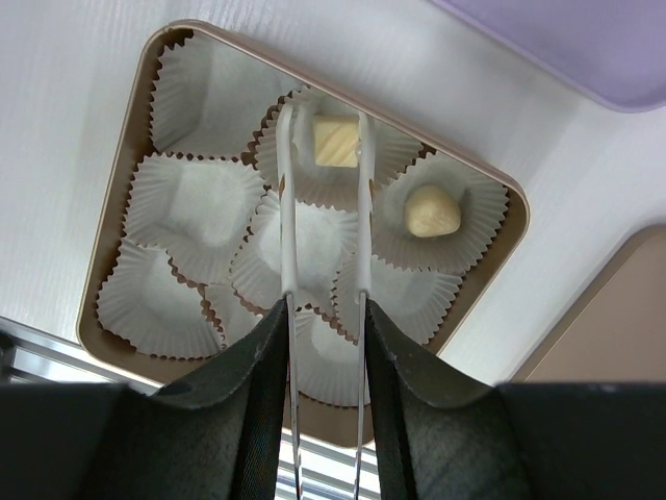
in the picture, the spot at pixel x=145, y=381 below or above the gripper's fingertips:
Below.
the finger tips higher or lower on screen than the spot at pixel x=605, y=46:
Lower.
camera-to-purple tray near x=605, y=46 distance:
20 cm.
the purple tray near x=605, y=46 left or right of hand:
Right.
